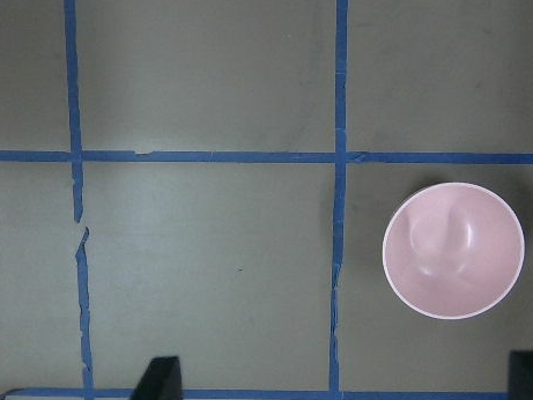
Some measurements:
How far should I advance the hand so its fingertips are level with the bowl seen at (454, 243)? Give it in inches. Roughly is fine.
Roughly 13 in
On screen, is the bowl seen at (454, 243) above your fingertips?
Yes
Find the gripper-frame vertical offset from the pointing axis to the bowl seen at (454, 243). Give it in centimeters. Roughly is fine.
Down: 4 cm
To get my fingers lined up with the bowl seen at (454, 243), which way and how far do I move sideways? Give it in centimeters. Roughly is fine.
Right: 13 cm
